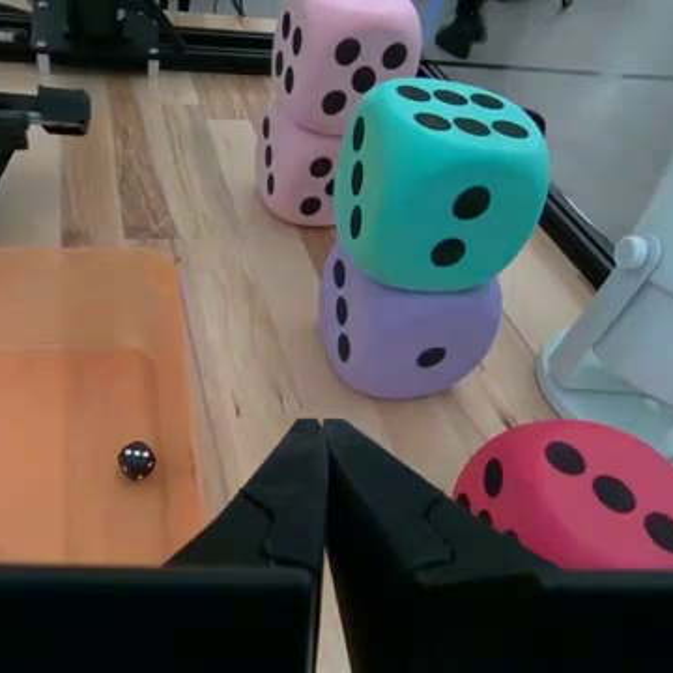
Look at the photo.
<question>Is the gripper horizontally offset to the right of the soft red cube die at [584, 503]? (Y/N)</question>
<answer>N.</answer>
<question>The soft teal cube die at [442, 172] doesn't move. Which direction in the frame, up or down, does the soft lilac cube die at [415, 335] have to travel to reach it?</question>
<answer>Up.</answer>
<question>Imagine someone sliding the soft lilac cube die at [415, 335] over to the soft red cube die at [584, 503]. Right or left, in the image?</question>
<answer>Right.</answer>
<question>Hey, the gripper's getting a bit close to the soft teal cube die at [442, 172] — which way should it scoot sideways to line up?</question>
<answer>Right.</answer>
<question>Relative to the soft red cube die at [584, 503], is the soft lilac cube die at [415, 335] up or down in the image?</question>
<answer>Up.</answer>
